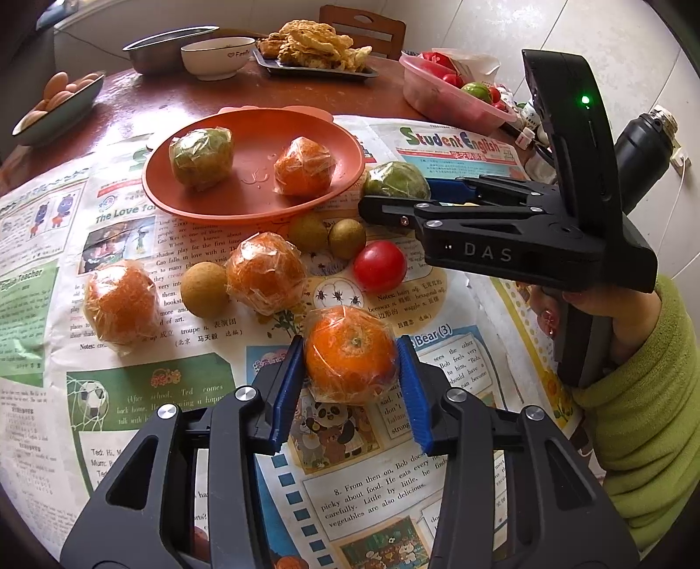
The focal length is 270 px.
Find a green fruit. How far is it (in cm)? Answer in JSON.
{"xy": [346, 237], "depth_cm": 14.8}
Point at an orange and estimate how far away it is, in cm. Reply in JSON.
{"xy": [351, 354], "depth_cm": 10.1}
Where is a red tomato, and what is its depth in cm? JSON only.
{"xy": [380, 267], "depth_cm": 14.0}
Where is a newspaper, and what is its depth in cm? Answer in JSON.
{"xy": [358, 502], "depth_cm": 9.3}
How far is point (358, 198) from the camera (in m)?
0.20
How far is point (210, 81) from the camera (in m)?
0.27
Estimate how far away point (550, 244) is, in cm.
8.2
